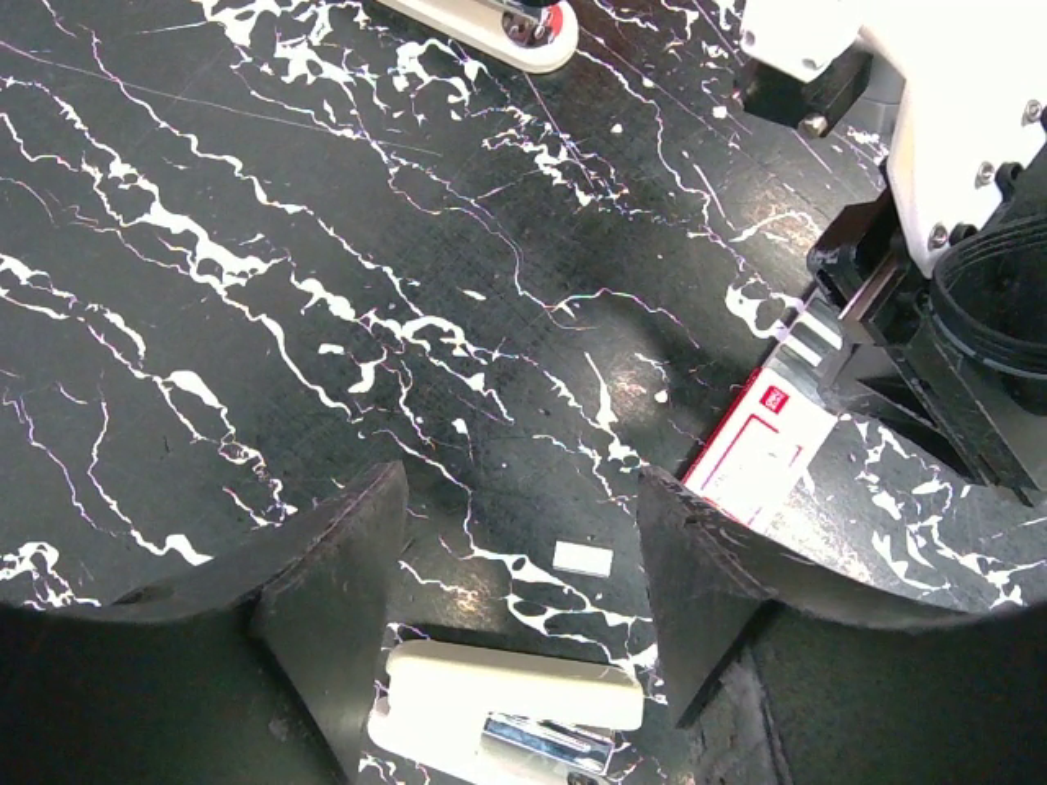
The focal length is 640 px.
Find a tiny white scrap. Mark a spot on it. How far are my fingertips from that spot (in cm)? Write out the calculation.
Where the fingertips would meet: pixel (517, 481), depth: about 14.9 cm
Tiny white scrap: pixel (573, 556), depth: about 28.0 cm
Forward = object depth - fingertip depth = 28.0 - 14.9 = 13.1 cm
Right of the fingertips: about 2.3 cm
Down from the fingertips: about 5.0 cm
Total distance = sqrt(forward^2 + right^2 + down^2) = sqrt(13.1^2 + 2.3^2 + 5.0^2) = 14.2 cm
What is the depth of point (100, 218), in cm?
29.3
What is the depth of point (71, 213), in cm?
29.3
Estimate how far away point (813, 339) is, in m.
0.282
